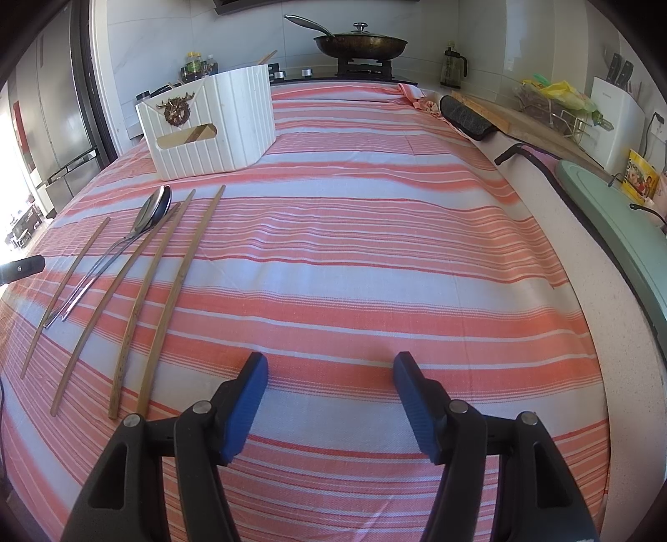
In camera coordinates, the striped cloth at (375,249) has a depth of 0.17 m.
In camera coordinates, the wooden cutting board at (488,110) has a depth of 0.24 m.
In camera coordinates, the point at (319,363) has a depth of 0.12 m.
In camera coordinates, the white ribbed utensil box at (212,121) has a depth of 0.22 m.
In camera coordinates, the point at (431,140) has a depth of 0.30 m.
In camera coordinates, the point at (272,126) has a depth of 0.31 m.
